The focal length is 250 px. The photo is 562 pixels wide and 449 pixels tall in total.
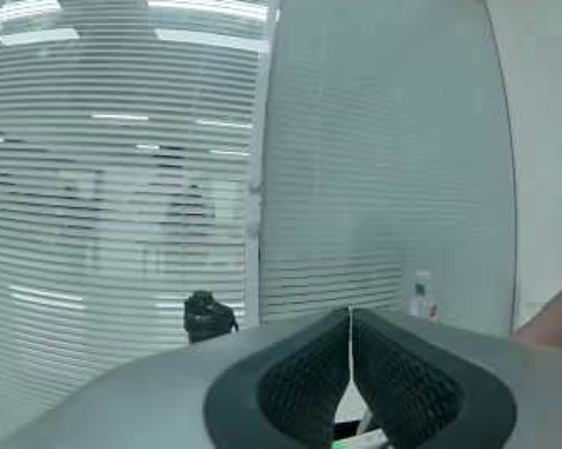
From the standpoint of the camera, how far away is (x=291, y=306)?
663 millimetres

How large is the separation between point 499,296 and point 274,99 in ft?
3.737

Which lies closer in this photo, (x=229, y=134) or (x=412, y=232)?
(x=229, y=134)

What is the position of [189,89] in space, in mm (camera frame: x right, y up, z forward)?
(-249, 335, 600)

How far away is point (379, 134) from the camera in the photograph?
26.56 inches

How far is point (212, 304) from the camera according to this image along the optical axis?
441 millimetres

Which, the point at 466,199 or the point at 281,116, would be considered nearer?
the point at 281,116

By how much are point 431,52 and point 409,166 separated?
483 millimetres

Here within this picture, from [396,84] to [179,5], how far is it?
2.333ft

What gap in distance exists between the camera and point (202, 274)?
627 mm

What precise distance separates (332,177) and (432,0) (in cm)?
93.2

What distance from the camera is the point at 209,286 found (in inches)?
24.82

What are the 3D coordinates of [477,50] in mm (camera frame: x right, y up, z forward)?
(829, 768, 722)

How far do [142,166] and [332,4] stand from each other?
74.9cm

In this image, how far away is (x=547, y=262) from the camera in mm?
673

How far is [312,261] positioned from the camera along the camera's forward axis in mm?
666

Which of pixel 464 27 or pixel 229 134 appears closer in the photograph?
pixel 229 134

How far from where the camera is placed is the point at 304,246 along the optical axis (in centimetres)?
66.2

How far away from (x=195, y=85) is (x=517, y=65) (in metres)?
1.389

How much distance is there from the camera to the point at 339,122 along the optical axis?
65.6 centimetres

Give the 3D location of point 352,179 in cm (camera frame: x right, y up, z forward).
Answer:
(19.7, 12.5, 67.1)
